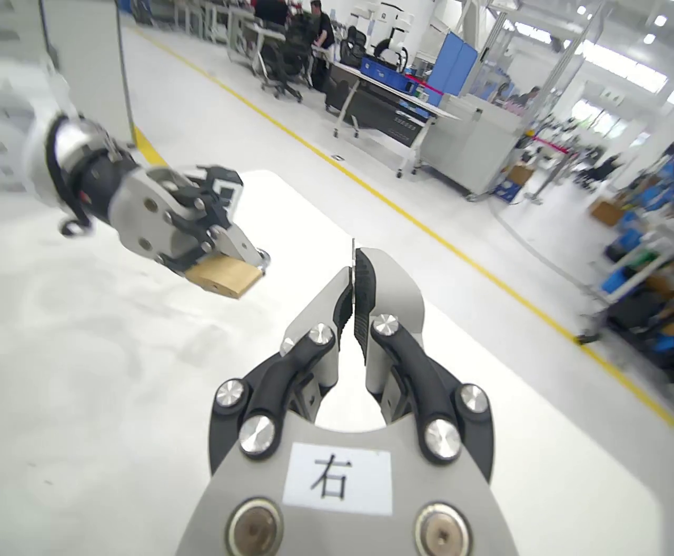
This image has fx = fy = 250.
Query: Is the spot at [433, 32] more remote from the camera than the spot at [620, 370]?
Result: Yes.
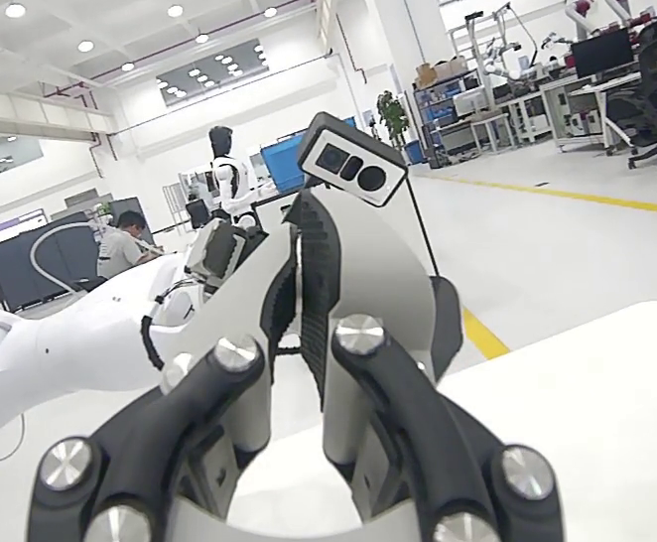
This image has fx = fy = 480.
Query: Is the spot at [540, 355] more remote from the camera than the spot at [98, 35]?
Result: No.
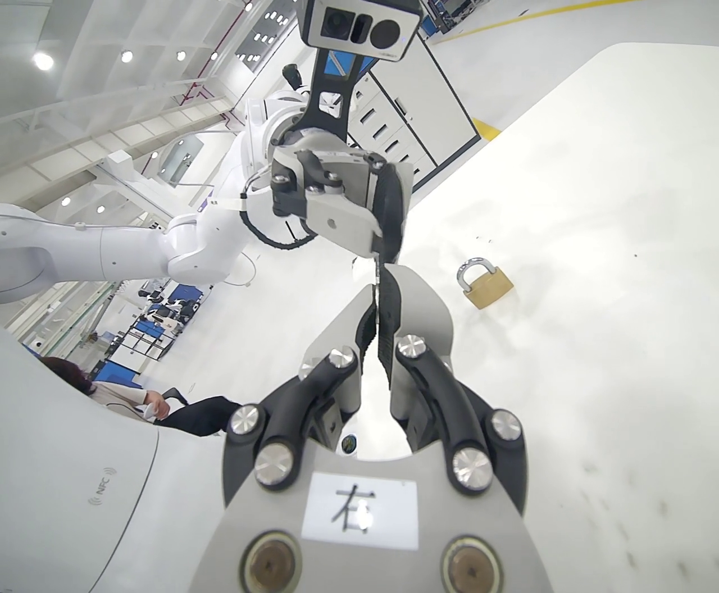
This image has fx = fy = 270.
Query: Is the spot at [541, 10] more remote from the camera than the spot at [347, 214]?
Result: Yes.
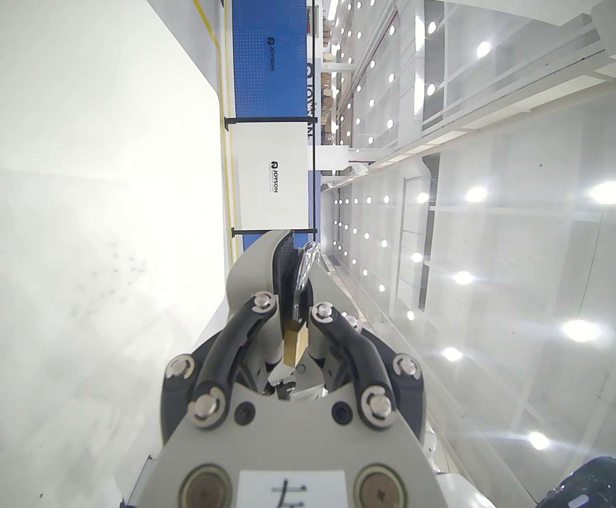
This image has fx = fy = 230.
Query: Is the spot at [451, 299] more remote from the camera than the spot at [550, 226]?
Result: Yes.
